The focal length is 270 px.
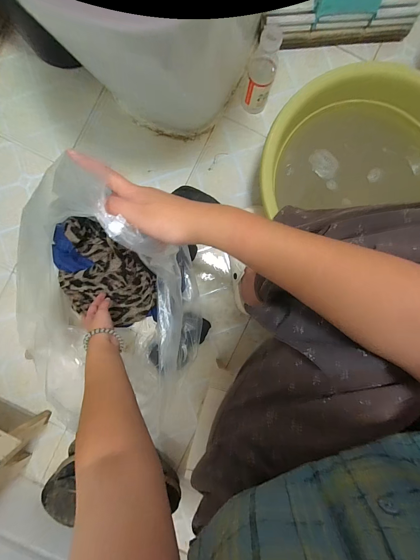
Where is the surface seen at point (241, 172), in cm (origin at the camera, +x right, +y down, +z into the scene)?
(7.9, -27.3, 69.3)

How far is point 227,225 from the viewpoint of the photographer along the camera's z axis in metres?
0.244

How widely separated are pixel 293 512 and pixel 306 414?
0.090 metres

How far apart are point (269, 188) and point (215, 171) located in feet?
0.674

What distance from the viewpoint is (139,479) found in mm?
268

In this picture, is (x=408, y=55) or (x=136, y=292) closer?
(x=136, y=292)

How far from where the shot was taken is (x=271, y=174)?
554 mm

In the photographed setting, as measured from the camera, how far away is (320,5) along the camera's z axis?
0.626 metres

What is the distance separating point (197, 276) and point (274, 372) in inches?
15.55

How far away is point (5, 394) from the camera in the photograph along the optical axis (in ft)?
2.308

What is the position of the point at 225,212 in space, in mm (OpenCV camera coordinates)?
(14, -60, 244)

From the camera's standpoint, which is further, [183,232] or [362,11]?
[362,11]

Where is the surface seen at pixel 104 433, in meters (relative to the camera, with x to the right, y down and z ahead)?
(-0.121, 0.176, 0.313)

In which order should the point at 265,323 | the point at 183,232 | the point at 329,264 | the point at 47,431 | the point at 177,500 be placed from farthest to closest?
the point at 47,431
the point at 177,500
the point at 265,323
the point at 183,232
the point at 329,264

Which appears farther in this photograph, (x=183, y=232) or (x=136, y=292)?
(x=136, y=292)

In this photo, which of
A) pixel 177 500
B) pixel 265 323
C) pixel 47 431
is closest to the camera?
pixel 265 323

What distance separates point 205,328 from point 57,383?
33.0 cm

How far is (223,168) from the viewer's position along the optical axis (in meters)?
0.698

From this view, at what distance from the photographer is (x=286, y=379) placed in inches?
12.45

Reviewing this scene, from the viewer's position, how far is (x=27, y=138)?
70.0 centimetres

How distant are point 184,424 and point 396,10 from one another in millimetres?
1135

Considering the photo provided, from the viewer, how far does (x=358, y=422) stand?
0.853 feet

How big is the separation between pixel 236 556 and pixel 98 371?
304mm
